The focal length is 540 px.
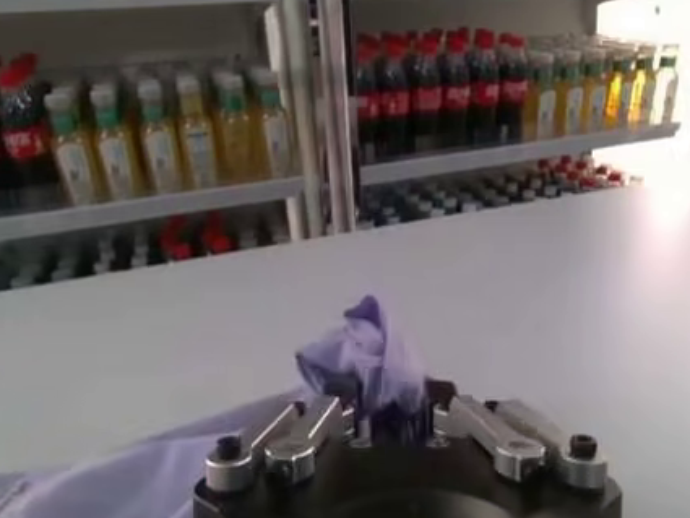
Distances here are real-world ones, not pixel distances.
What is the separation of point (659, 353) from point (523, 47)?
97.5 cm

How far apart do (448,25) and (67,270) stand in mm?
1113

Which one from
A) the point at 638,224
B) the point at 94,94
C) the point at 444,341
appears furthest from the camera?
the point at 94,94

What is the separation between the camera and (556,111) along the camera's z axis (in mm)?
1226

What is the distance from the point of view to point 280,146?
1.039 m

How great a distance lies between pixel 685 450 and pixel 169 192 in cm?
91.8

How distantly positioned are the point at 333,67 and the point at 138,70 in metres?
0.476

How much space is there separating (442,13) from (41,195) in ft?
3.487

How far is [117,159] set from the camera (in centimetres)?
95.8

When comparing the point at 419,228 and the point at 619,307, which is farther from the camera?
the point at 419,228

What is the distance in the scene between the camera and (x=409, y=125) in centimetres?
113.5

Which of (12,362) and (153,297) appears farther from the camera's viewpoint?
(153,297)

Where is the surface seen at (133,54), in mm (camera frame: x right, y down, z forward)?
(-485, -470, 1236)

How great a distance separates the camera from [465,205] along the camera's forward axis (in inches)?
48.12

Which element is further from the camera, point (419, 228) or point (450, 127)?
point (450, 127)

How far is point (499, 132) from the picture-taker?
119.9cm

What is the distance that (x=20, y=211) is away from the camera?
0.936 m

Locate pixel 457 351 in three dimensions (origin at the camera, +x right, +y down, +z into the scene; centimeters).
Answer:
(7.5, 6.2, 35.7)

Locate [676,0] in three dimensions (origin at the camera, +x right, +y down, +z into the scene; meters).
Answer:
(0.823, -0.640, 1.303)

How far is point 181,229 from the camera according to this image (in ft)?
3.787

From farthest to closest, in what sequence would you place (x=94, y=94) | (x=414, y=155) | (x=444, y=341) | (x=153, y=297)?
(x=414, y=155)
(x=94, y=94)
(x=153, y=297)
(x=444, y=341)

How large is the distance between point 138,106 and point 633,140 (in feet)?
3.745

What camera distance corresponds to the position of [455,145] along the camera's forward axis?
3.841 feet
